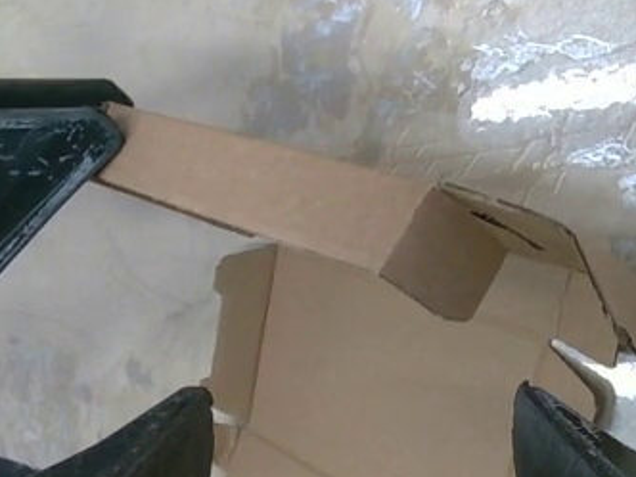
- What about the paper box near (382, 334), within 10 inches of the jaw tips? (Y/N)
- Y
